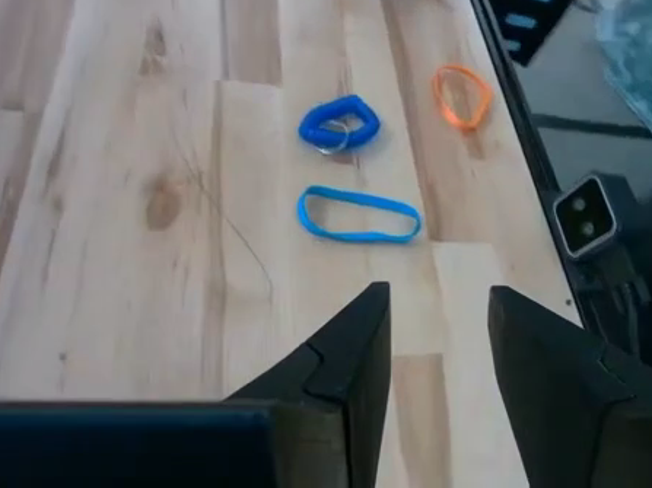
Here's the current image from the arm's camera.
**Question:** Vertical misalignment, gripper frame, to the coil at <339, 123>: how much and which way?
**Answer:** Up: 0.5 inches.

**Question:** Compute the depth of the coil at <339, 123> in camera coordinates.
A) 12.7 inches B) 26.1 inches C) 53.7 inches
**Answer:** A

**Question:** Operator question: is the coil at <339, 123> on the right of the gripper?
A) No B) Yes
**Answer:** A

